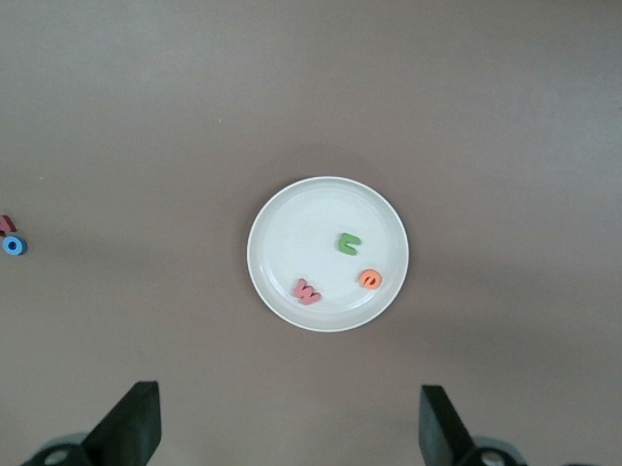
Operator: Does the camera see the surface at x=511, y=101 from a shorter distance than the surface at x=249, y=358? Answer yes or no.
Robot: yes
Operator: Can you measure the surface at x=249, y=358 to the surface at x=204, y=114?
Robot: 32.4 cm
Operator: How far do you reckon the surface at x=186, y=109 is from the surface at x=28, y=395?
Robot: 46.7 cm
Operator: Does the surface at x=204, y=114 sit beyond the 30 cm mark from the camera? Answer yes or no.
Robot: yes
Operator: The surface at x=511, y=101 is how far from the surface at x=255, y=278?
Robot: 37.7 cm
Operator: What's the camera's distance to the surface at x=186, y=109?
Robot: 53.8 cm
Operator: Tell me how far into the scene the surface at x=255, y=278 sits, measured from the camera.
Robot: 55.9 cm
